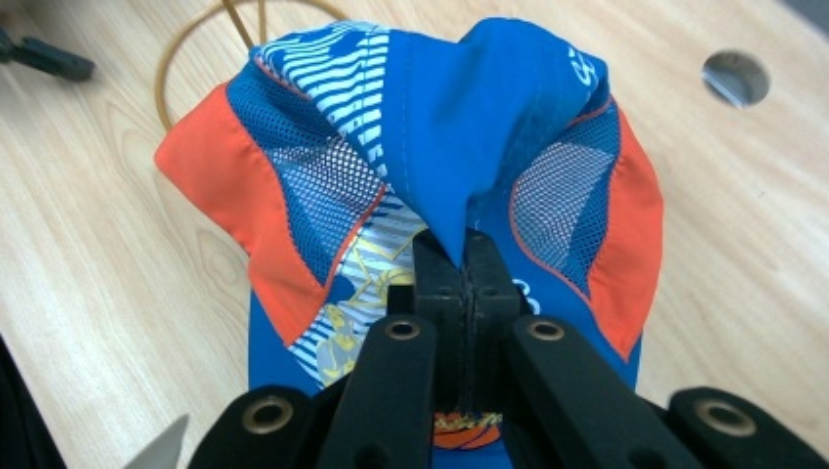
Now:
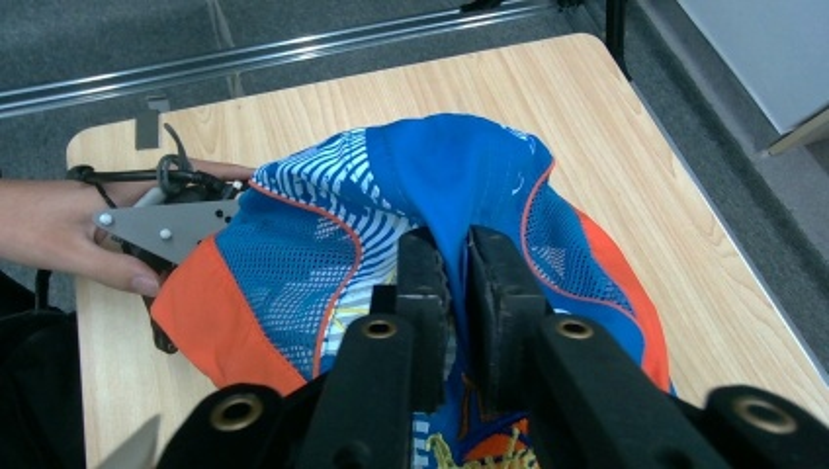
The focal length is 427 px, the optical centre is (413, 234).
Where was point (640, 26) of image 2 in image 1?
out of view
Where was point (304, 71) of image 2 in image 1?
out of view
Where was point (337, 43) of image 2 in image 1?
out of view
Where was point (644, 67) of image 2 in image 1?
out of view
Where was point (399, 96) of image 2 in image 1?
out of view
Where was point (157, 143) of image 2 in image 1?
out of view
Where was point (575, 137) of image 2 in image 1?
out of view
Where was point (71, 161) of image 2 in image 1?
out of view
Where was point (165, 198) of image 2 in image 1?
out of view
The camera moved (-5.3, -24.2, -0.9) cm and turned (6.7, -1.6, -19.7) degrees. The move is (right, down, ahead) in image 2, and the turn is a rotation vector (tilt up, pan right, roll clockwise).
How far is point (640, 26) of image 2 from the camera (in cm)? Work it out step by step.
Match in image 1: out of view, so can't triangulate
Estimated depth ≈ 142.4 cm
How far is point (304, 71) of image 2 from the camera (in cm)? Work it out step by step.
Match in image 1: out of view, so can't triangulate
Estimated depth ≈ 125.9 cm
